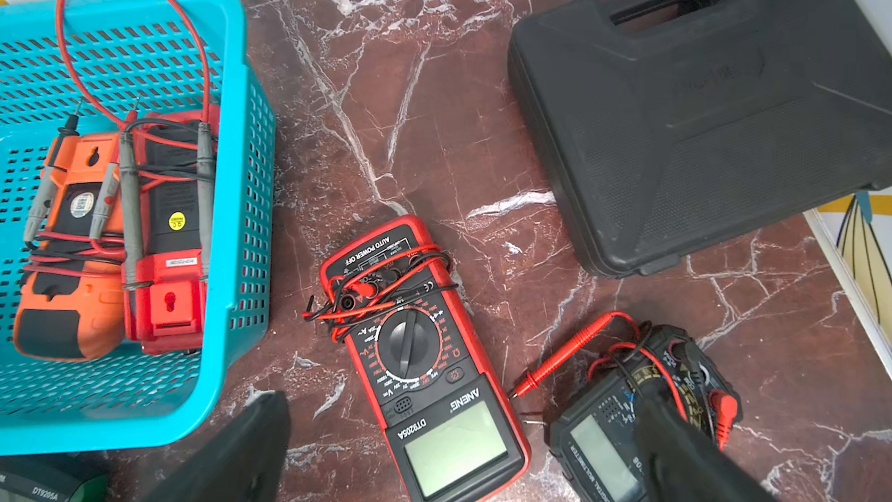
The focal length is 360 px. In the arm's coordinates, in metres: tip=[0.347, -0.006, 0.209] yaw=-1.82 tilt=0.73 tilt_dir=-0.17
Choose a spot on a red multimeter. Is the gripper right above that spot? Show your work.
Red multimeter: pixel (428, 369)
Where the gripper would land: (473, 350)
Gap right in the image ≈ -0.032 m
Gap up in the image ≈ -0.012 m
Image right, in the arm's axes = (cos(yaw), sin(yaw)) = (cos(-1.82), sin(-1.82)) = (-0.247, -0.969)
Image up, in the arm's axes = (-sin(yaw), cos(yaw)) = (0.969, -0.247)
Move = gap right × image right + gap up × image up = -0.032 × (-0.247, -0.969) + (-0.012) × (0.969, -0.247) = (-0.004, 0.034) m
Goal = tip + move = (0.347, -0.006) + (-0.004, 0.034) = (0.343, 0.028) m
Length of the move = √((-0.004)² + 0.034²) = 0.034 m
Lined up (within 0.02 m)? 0.034 ≥ 0.02, so no
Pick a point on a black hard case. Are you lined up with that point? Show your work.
Black hard case: pixel (717, 103)
Where the gripper would land: (473, 350)
Gap right in the image ≈ 0.166 m
Gap up in the image ≈ 0.151 m
Image right, in the arm's axes = (cos(yaw), sin(yaw)) = (cos(-1.82), sin(-1.82)) = (-0.247, -0.969)
Image up, in the arm's axes = (-sin(yaw), cos(yaw)) = (0.969, -0.247)
Move = gap right × image right + gap up × image up = 0.166 × (-0.247, -0.969) + 0.151 × (0.969, -0.247) = (0.105, -0.198) m
Goal = tip + move = (0.347, -0.006) + (0.105, -0.198) = (0.452, -0.204) m
Length of the move = √(0.105² + (-0.198)²) = 0.224 m
Lined up (within 0.02 m)? 0.224 ≥ 0.02, so no
